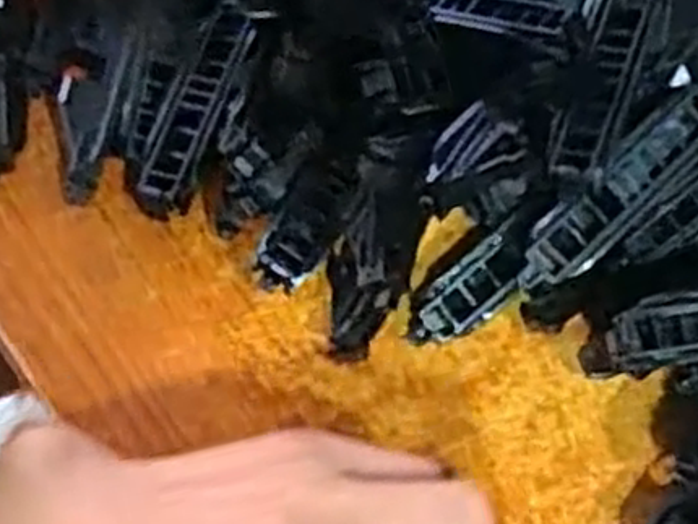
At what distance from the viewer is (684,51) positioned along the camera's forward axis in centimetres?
33.7

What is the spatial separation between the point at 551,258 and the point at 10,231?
0.168 m

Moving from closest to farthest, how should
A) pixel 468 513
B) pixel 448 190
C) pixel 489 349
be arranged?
pixel 468 513 < pixel 448 190 < pixel 489 349

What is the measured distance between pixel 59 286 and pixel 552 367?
154mm

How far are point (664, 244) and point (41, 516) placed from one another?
197 millimetres

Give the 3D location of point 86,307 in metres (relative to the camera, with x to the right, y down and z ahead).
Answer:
(-0.080, 0.014, 0.348)

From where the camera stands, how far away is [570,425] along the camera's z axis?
0.336 metres

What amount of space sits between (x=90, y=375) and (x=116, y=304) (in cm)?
2.3

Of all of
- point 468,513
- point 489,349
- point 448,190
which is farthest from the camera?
point 489,349

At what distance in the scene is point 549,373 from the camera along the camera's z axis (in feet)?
1.124

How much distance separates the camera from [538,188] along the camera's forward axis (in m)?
0.337

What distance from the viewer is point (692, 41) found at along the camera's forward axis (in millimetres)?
337

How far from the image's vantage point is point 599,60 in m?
0.322

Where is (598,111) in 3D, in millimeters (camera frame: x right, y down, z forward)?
(71, -43, 319)

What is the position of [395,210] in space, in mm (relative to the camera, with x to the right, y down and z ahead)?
(14, -15, 326)

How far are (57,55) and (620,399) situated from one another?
209 mm

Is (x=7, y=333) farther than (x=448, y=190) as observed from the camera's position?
Yes

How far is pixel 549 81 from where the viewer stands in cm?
32.7

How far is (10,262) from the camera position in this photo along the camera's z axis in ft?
1.160

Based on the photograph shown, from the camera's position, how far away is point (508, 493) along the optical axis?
1.071 feet

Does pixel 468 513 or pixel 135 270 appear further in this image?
pixel 135 270

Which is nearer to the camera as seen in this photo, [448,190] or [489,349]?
[448,190]
